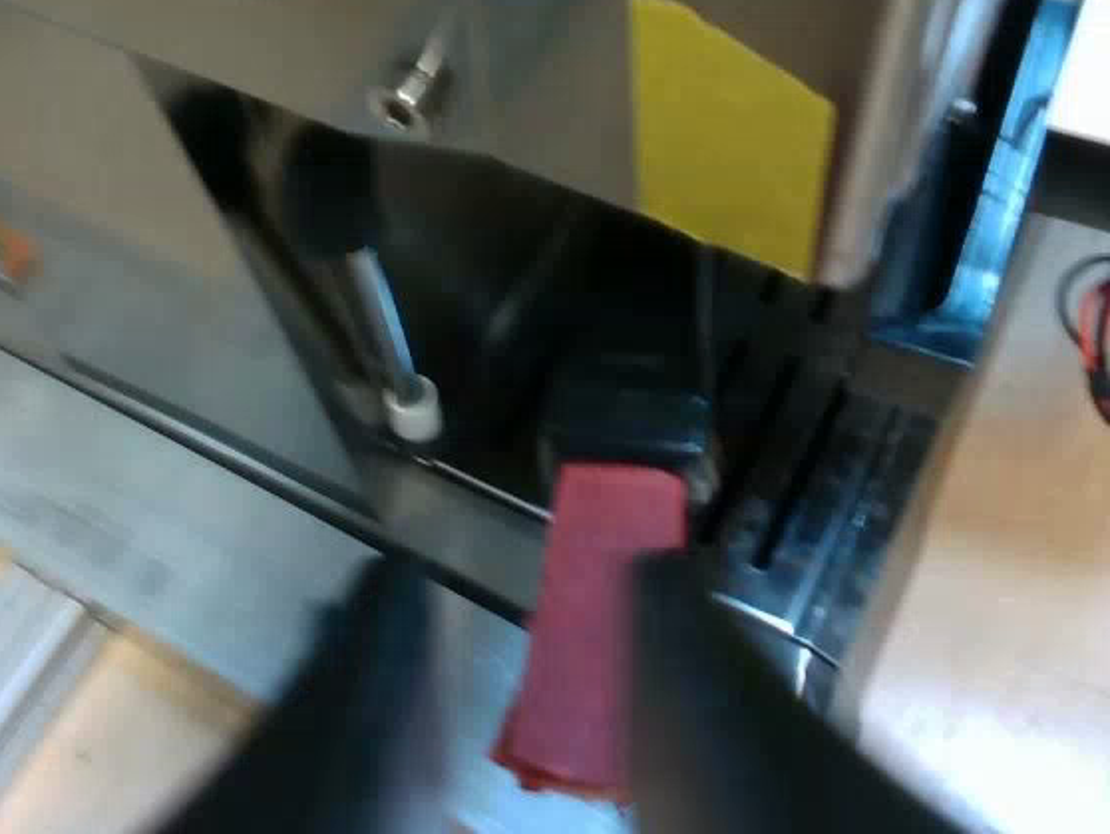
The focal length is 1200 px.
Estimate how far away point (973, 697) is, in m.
0.349
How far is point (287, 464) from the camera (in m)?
0.341
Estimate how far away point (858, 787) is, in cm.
8.0
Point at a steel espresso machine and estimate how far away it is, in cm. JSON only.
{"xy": [400, 182], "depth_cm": 26.4}
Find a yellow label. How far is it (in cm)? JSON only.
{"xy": [737, 136], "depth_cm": 14.7}
